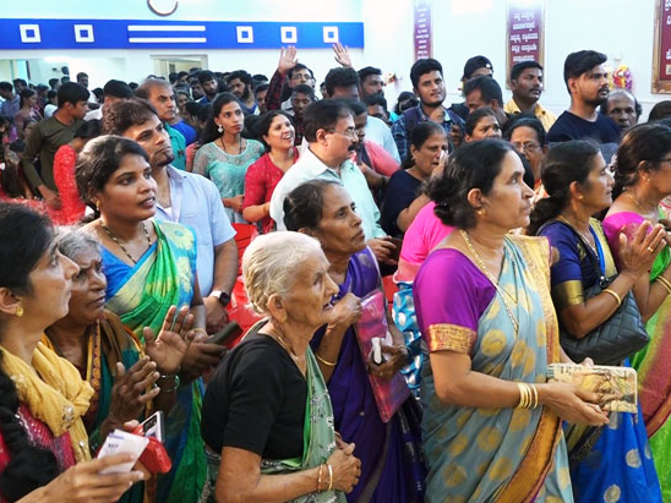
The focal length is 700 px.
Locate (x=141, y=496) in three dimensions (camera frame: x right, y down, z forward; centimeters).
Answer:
(-48, 60, 173)

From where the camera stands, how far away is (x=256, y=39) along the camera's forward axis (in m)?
14.0

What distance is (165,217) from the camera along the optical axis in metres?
2.43

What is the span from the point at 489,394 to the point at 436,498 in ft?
1.30

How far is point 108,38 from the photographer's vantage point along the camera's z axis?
12973 mm

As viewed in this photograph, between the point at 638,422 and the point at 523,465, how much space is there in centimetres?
53

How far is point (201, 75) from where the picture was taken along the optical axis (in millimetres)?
8208

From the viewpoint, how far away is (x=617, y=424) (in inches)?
81.9

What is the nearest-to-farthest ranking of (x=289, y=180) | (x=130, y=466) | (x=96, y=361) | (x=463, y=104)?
1. (x=130, y=466)
2. (x=96, y=361)
3. (x=289, y=180)
4. (x=463, y=104)

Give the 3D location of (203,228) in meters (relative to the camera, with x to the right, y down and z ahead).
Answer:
(-0.47, -0.08, 2.53)

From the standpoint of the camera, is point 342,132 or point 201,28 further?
point 201,28

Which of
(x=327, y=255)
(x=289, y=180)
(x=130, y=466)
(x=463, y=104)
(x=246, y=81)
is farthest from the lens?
(x=246, y=81)

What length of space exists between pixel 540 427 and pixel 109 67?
43.0ft

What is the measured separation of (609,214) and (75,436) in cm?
176

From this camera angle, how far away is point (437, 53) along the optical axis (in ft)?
39.6

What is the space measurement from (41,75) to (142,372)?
43.1 ft

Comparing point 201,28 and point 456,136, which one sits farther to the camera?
point 201,28

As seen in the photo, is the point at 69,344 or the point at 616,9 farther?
the point at 616,9

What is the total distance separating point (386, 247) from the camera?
8.83 ft

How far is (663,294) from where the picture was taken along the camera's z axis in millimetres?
2218

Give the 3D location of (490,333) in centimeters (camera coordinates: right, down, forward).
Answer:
(39, 20, 174)

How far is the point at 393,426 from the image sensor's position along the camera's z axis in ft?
6.69

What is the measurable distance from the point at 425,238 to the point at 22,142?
5685 mm
